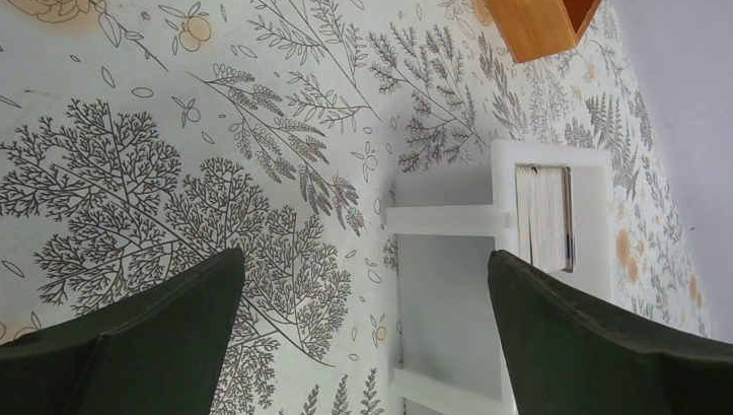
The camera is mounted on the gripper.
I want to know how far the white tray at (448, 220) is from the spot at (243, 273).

99 millimetres

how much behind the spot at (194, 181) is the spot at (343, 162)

49 millimetres

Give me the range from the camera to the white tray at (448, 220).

207 millimetres

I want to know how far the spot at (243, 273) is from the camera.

153 millimetres

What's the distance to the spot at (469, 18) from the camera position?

302 millimetres

